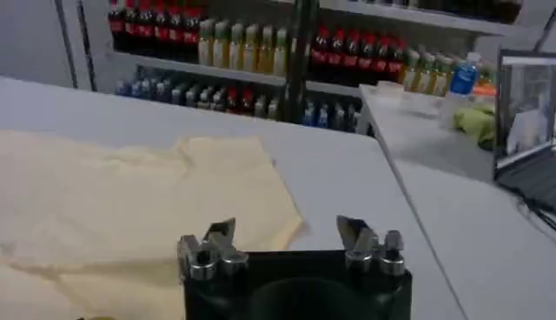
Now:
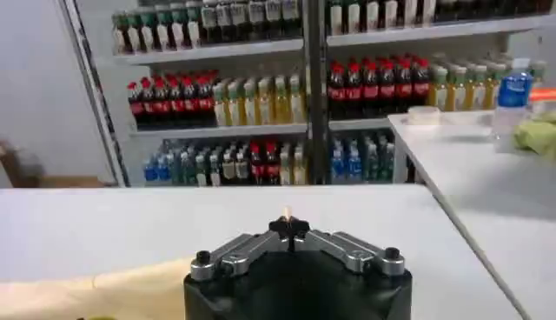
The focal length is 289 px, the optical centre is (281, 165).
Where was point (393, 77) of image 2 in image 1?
[372, 52]
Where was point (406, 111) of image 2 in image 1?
[375, 84]
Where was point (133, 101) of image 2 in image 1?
[113, 17]
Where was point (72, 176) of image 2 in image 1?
hidden
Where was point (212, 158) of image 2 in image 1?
[188, 95]
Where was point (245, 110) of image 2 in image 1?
[229, 53]
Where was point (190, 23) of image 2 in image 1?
out of view
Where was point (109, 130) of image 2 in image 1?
[84, 43]
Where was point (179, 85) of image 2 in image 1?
[165, 12]
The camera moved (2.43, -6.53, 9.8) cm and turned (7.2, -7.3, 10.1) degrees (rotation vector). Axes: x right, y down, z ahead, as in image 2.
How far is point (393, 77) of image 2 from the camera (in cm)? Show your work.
Match in image 1: (372, 52)
Lens distortion: small
Without the rotation = (372, 52) rotated by (-7.2, 7.3, -10.1) degrees = (391, 71)
Shift in y = 71 - 77 = -6 px, too small to triangulate
Depth by eye ≈ 122.4 cm
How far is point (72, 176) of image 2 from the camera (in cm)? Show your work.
Match in image 1: hidden, so can't triangulate
Depth by eye ≈ 233.0 cm
